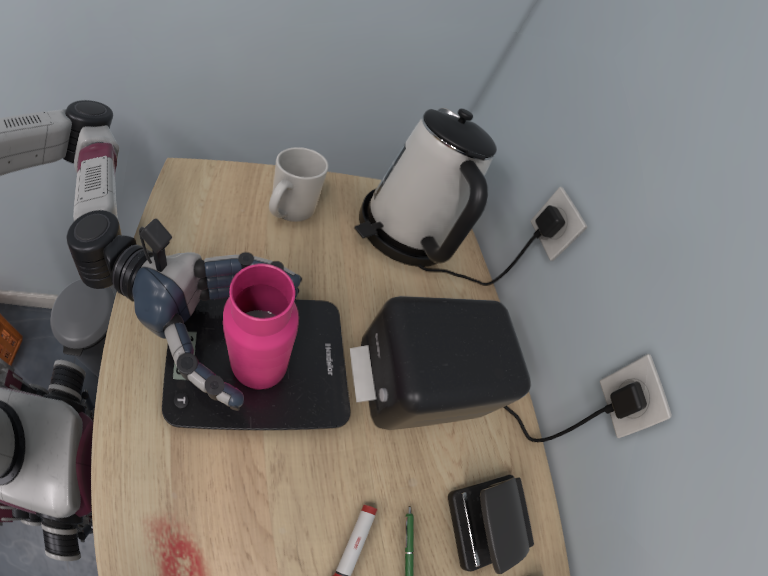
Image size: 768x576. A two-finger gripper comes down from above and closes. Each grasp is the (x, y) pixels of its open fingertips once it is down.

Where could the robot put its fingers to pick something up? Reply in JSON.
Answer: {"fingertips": [[269, 179], [327, 187]]}

